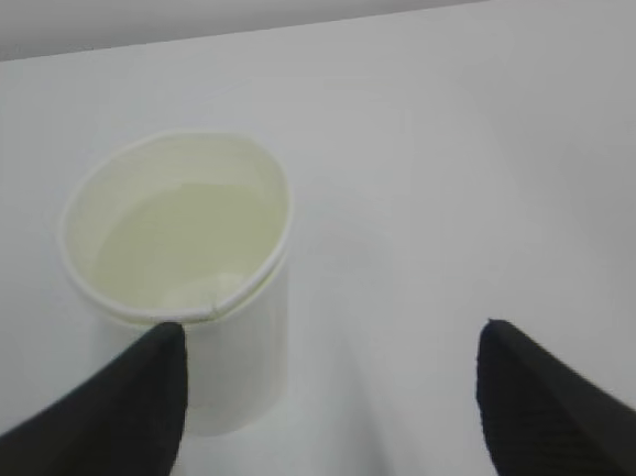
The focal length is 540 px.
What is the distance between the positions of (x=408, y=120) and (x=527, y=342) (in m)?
0.29

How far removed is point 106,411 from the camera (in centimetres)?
8.5

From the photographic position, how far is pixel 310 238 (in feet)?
0.99

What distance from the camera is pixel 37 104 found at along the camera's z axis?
388mm

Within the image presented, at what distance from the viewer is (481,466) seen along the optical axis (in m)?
0.22

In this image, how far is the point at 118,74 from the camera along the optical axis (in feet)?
1.35

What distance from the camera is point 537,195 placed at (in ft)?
1.04

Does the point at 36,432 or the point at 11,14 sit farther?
the point at 11,14

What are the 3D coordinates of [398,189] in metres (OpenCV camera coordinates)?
(0.049, -0.029, 0.325)

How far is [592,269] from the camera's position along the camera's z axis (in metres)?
0.28

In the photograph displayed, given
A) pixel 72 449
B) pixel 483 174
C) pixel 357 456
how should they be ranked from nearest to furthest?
pixel 72 449 → pixel 357 456 → pixel 483 174

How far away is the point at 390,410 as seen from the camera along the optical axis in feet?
0.78

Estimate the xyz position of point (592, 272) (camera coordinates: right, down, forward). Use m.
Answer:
(0.140, 0.017, 0.278)

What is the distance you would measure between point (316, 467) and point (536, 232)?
171 millimetres

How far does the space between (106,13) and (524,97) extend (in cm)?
33.1

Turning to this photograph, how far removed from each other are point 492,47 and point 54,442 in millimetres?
437

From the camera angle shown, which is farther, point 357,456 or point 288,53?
point 288,53
